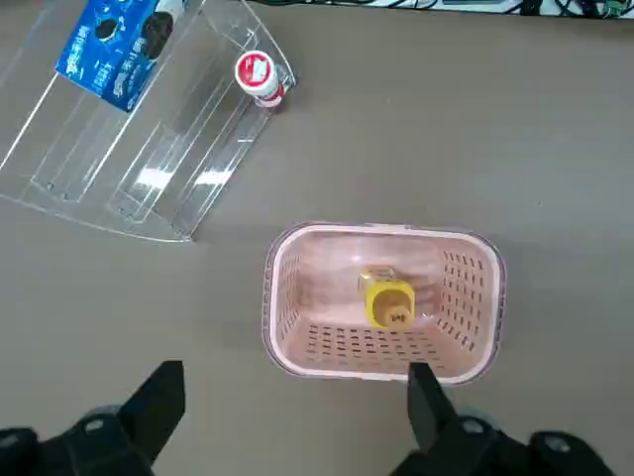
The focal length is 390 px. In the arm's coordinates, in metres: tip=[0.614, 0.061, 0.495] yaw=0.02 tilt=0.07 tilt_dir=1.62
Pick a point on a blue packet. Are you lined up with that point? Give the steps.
Blue packet: pixel (117, 40)
Spot straight below the gripper: (319, 257)
Offset right in the image ≈ -0.196 m
Offset up in the image ≈ 0.240 m
Image right, in the arm's axes = (cos(yaw), sin(yaw)) = (cos(0.02), sin(0.02)) = (1.000, 0.020)
Image up, in the arm's axes = (-sin(yaw), cos(yaw)) = (-0.020, 1.000)
Move = offset right × image right + offset up × image up = -0.196 × (1.000, 0.020) + 0.240 × (-0.020, 1.000) = (-0.201, 0.236) m
New position = tip + move = (0.614, 0.061) + (-0.201, 0.236) = (0.413, 0.297) m
Distance to move = √((-0.201)² + 0.236²) = 0.310 m
Lined up (within 0.02 m)? 0.310 ≥ 0.02, so no
